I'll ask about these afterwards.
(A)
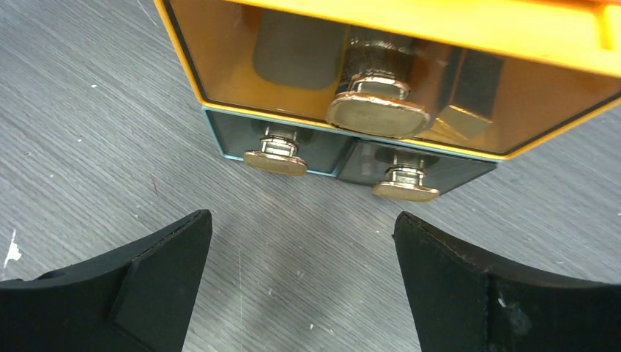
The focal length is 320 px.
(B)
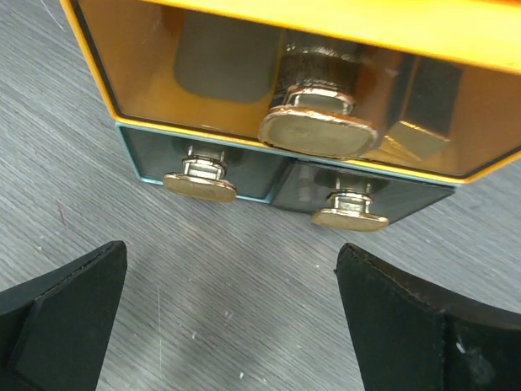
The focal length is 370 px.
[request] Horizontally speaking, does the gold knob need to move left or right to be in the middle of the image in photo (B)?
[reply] left
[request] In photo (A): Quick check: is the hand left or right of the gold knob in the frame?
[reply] left
